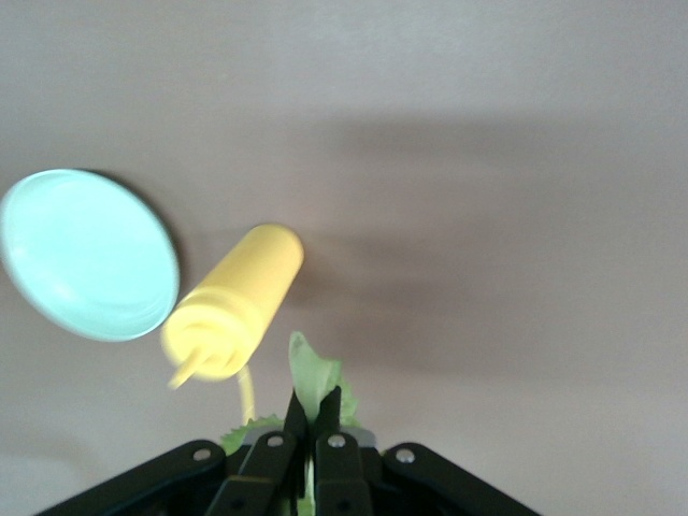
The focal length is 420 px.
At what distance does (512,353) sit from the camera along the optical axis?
0.45 m

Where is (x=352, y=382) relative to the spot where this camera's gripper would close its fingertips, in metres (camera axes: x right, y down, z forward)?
(0.017, 0.086, 0.331)

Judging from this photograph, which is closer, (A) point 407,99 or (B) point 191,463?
(B) point 191,463

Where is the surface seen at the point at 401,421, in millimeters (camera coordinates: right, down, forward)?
(68, 199, 510)

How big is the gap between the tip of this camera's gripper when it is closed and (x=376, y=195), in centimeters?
26.6

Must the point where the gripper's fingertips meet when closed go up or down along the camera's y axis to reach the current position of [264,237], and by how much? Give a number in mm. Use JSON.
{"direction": "up", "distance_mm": 81}

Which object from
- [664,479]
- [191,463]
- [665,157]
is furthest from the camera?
[664,479]

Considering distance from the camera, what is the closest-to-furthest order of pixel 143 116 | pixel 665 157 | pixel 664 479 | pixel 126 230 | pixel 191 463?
pixel 191 463 → pixel 665 157 → pixel 143 116 → pixel 126 230 → pixel 664 479

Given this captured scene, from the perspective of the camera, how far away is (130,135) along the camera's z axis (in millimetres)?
406

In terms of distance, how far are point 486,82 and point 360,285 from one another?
0.22m

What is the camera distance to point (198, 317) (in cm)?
27.8

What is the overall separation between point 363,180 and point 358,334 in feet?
0.57

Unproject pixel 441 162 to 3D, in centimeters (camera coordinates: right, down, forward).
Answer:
(8.6, -8.8, 37.7)

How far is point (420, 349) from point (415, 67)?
11.30 inches

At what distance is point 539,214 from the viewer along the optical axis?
15.12 inches

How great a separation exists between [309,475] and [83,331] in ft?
1.52

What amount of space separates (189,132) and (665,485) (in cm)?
66.8

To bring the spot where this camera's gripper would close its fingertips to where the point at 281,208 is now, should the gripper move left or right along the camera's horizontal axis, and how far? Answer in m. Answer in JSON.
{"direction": "left", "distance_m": 0.054}

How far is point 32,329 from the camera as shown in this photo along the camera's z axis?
1.737 feet

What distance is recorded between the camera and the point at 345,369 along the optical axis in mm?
488

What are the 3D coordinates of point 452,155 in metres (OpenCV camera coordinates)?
(0.095, -0.094, 0.373)

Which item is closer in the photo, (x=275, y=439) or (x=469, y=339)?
(x=275, y=439)

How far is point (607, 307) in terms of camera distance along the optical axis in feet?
1.35

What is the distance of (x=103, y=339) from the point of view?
520 millimetres

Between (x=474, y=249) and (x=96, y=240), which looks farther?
(x=96, y=240)

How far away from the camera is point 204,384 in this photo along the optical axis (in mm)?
529

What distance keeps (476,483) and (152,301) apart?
17.77 inches
